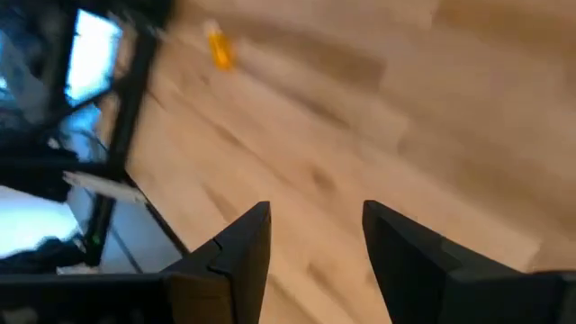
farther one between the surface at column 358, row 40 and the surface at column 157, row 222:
surface at column 157, row 222
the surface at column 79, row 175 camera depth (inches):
22.4
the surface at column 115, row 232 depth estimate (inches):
26.7
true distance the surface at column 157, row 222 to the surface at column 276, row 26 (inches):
16.8
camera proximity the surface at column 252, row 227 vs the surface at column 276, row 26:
surface at column 252, row 227
